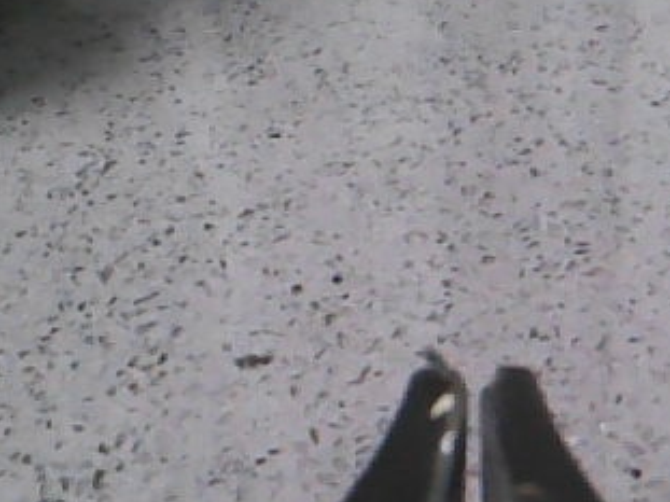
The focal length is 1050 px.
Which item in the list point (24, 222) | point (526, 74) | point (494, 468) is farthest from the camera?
point (526, 74)

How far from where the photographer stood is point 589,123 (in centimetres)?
22.5

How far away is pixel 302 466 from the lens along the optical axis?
16.8cm

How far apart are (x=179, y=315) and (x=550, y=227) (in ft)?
0.233

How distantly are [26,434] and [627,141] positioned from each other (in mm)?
128

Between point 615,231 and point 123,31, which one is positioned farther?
point 123,31

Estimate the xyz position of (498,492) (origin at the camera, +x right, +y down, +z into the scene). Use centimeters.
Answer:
(1.4, 2.0, 9.1)

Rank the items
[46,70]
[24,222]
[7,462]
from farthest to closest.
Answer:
1. [46,70]
2. [24,222]
3. [7,462]

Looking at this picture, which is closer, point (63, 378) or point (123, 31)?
point (63, 378)

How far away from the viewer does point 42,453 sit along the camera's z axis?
17.7 cm

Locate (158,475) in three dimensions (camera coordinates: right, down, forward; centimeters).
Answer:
(-2.6, 3.4, 17.1)

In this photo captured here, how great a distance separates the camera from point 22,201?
227 mm

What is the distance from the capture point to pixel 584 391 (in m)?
0.171

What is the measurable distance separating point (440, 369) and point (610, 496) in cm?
3.6

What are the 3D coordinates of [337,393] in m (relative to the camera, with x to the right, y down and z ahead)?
(0.001, 0.023, 0.178)

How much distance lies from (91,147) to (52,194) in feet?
0.054

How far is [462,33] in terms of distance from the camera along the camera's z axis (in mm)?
260

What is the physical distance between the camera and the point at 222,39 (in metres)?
0.269

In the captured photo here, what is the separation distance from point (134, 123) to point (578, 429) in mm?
128

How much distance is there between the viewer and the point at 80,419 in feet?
0.596

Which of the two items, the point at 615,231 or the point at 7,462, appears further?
the point at 615,231

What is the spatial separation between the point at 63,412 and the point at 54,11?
0.141 meters

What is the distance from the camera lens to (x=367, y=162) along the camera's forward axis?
224 mm
